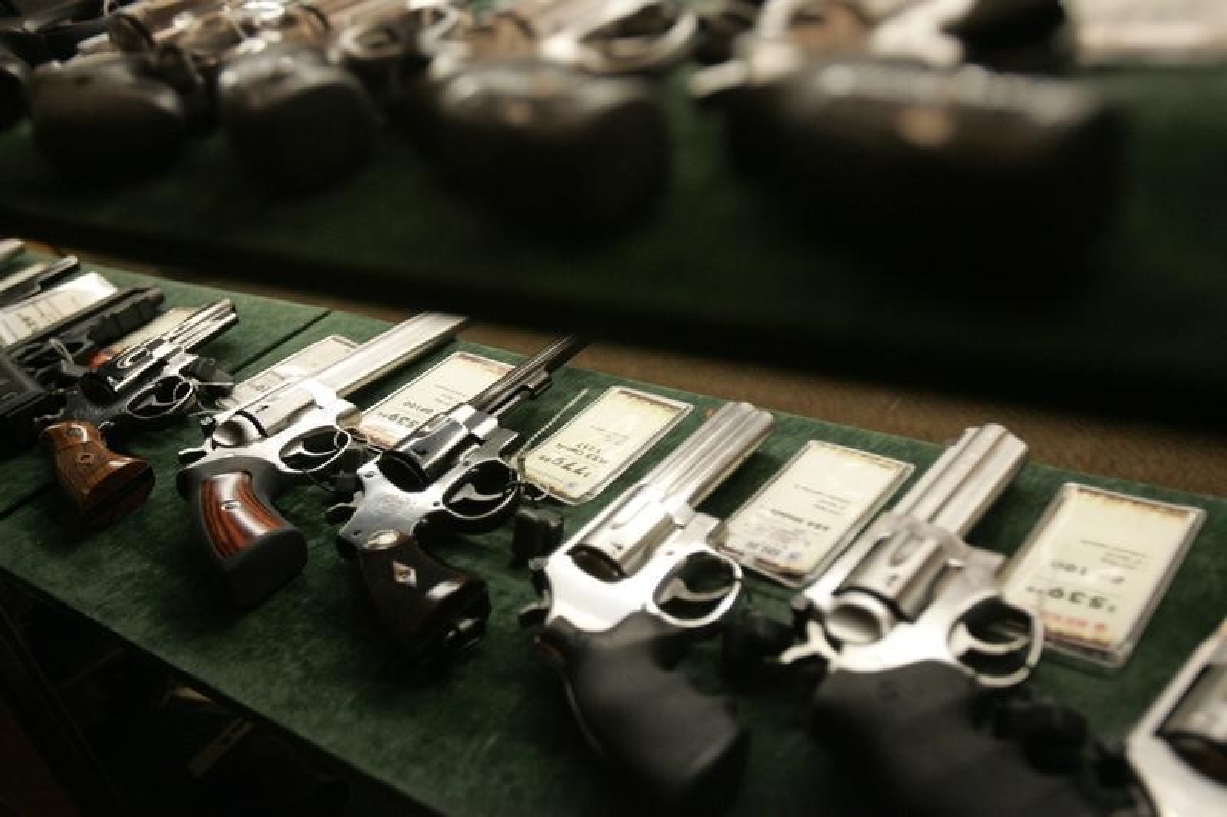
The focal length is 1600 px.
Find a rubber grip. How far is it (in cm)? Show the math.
Position in the image: (651, 710)
Edge pixels: (560, 618), (730, 796)
Span in pixels = sqrt((730 - 560)^2 + (796 - 618)^2) = 246 px
True span ≈ 11.2 cm
Depth = focal length * true span / span in pixels = 1600 * 11.2 / 246 = 72.8 cm
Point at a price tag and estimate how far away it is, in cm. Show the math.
Position in the image: (1100, 567)
Edge pixels: (1043, 621), (1177, 505)
Span in pixels = sqrt((1177 - 1043)^2 + (621 - 505)^2) = 177 px
True span ≈ 9.0 cm
Depth = focal length * true span / span in pixels = 1600 * 9.0 / 177 = 81.4 cm
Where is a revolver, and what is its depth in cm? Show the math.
Position in the image: (651, 618)
Edge pixels: (635, 780), (715, 413)
Span in pixels = sqrt((715 - 635)^2 + (780 - 413)^2) = 376 px
True span ≈ 18.7 cm
Depth = focal length * true span / span in pixels = 1600 * 18.7 / 376 = 79.6 cm
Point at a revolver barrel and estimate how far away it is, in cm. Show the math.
Position in the image: (674, 488)
Edge pixels: (591, 564), (761, 410)
Span in pixels = sqrt((761 - 591)^2 + (564 - 410)^2) = 229 px
True span ≈ 12.6 cm
Depth = focal length * true span / span in pixels = 1600 * 12.6 / 229 = 88.0 cm
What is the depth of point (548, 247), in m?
0.49
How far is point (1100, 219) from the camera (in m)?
0.44
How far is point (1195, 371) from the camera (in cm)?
43.9
